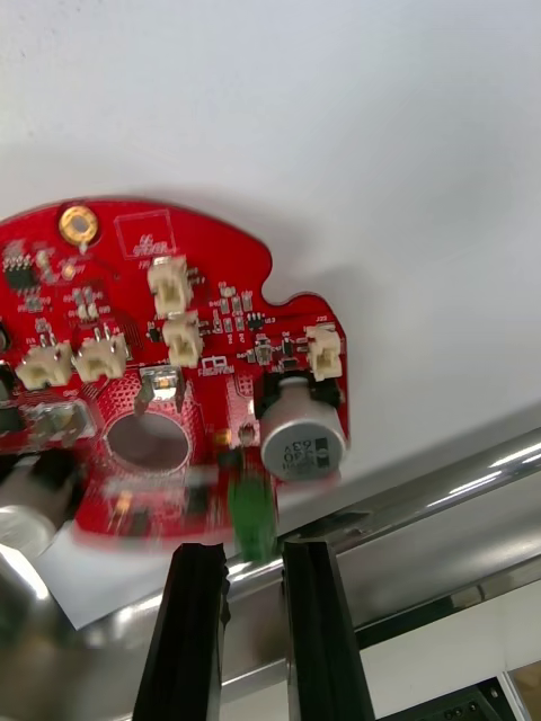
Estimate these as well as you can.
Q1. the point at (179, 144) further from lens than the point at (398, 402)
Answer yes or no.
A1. No

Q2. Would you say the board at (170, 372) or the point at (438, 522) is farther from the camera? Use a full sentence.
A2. Between the point at (438, 522) and the board at (170, 372), the one that lies farther from the camera is the point at (438, 522).

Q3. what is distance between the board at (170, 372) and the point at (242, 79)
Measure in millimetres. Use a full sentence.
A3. As the crow flies, the board at (170, 372) to the point at (242, 79) is 61 millimetres.

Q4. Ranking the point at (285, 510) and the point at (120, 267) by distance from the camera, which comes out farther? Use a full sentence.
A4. Of the point at (285, 510) and the point at (120, 267), the more remote from the camera is the point at (285, 510).

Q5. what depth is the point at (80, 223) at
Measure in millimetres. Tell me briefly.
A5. The point at (80, 223) is at a depth of 78 millimetres.

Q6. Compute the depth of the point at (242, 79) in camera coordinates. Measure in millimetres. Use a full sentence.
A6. The point at (242, 79) has a depth from the camera of 85 millimetres.

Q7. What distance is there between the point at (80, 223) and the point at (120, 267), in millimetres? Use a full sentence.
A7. The distance of the point at (80, 223) from the point at (120, 267) is about 10 millimetres.

